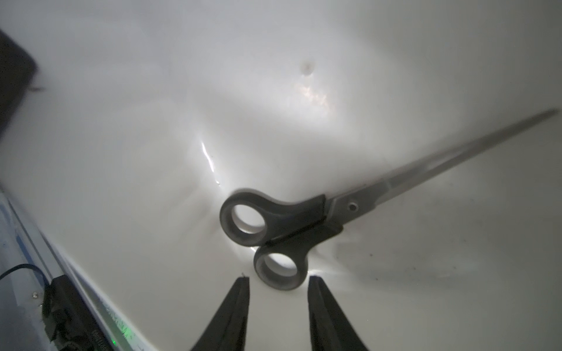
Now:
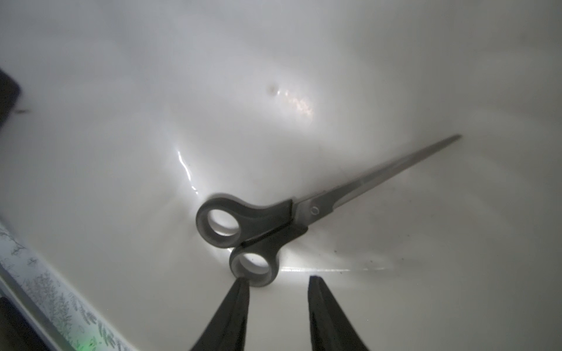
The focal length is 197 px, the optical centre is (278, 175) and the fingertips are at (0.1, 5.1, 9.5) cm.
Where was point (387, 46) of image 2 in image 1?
out of view
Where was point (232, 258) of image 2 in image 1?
[256, 257]
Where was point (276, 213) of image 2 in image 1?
[307, 210]
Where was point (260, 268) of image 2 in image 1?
[287, 270]
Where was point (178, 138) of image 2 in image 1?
[201, 126]
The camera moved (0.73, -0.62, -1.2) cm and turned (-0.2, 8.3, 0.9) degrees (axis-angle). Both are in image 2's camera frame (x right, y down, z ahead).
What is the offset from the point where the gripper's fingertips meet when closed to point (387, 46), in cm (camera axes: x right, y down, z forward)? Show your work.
Same point in image 1: out of view, so can't triangulate
Depth ≈ 8.2 cm
Right of the camera ≈ 4.6 cm
Down from the camera ≈ -5.0 cm
Offset = (right, down, depth) − fingertips = (4.6, -5.0, 8.2) − (0.1, 5.1, 9.5) = (4.5, -10.1, -1.3) cm
Between the fingers? no
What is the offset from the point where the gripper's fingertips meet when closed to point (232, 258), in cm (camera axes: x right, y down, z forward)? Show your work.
Same point in image 1: (256, 257)
Lens distortion: small
Without the rotation = (256, 257) rotated by (0.2, -8.3, -0.9) degrees = (228, 259)
Disparity in x = 228 − 232 = -4 px, too small to triangulate
Depth ≈ 13.4 cm
Right of the camera ≈ -3.1 cm
Down from the camera ≈ 5.2 cm
Offset = (right, down, depth) − fingertips = (-3.1, 5.2, 13.4) − (0.1, 5.1, 9.5) = (-3.2, 0.1, 3.9) cm
Between the fingers? no
